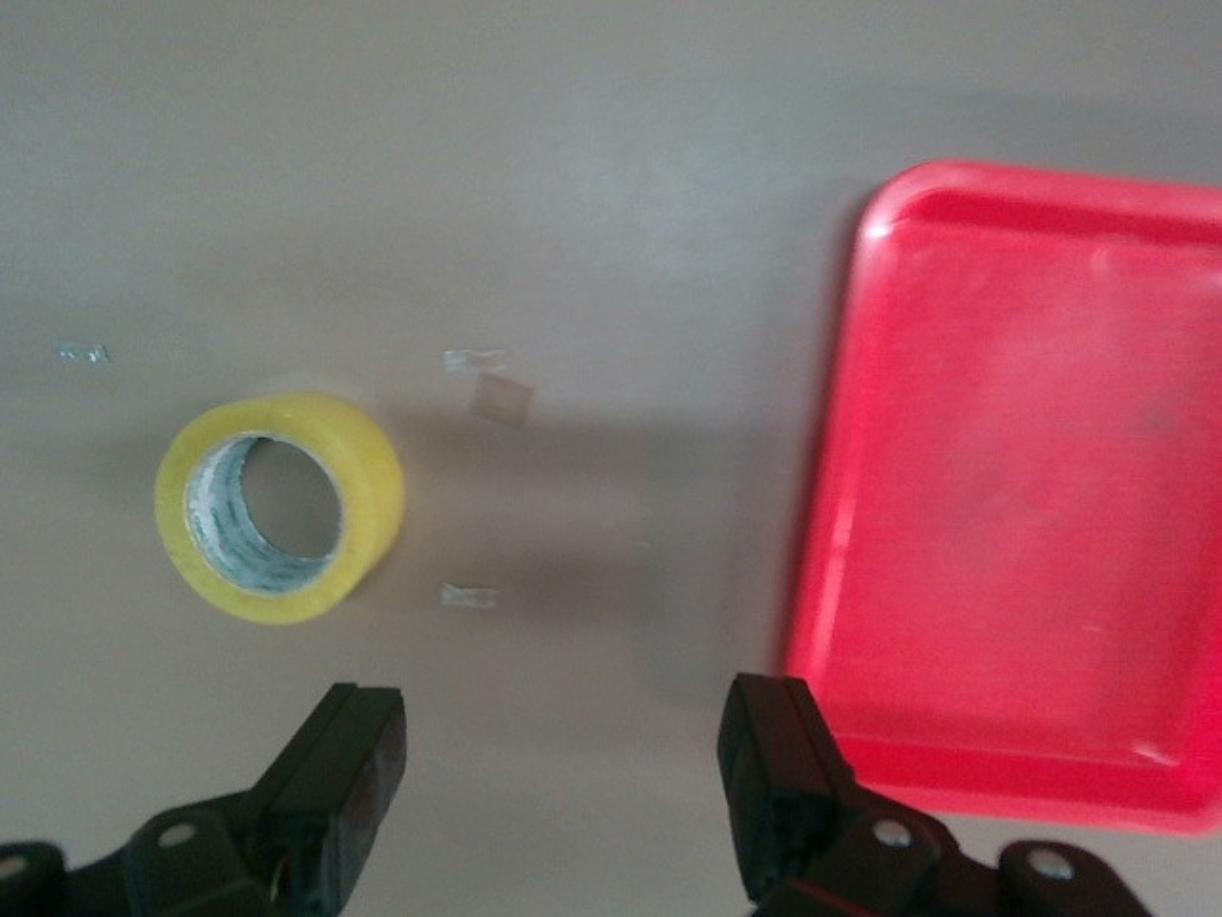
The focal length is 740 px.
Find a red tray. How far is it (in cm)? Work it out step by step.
Location: (1007, 629)
Edge pixels: (1004, 167), (1004, 814)
Size in the image = 814 - 167 = 647 px
Actual size ≈ 33.4 cm
Distance from the camera = focal length * actual size / size in the image = 740 * 33.4 / 647 = 38.2 cm
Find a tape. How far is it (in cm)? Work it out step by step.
Location: (218, 549)
Edge pixels: (264, 399), (298, 621)
Size in the image = sqrt((298 - 264)^2 + (621 - 399)^2) = 225 px
Actual size ≈ 11.1 cm
Distance from the camera = focal length * actual size / size in the image = 740 * 11.1 / 225 = 36.5 cm
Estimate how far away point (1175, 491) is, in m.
0.390
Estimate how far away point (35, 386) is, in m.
0.390
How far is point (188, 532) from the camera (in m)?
0.355
